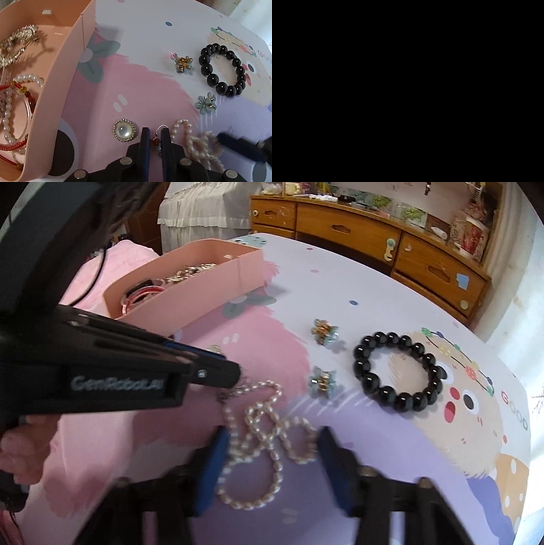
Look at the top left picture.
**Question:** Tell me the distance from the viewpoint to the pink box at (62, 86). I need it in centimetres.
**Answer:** Its depth is about 10.7 cm.

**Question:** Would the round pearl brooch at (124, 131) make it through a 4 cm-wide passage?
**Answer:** yep

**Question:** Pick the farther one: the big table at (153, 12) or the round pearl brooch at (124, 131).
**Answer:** The big table.

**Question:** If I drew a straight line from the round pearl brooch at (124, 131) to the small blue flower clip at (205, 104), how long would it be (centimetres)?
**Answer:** That's roughly 9.3 cm.

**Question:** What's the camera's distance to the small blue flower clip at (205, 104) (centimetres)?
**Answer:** About 15.9 cm.

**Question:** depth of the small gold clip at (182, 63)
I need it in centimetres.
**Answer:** Somewhere near 16.2 cm.

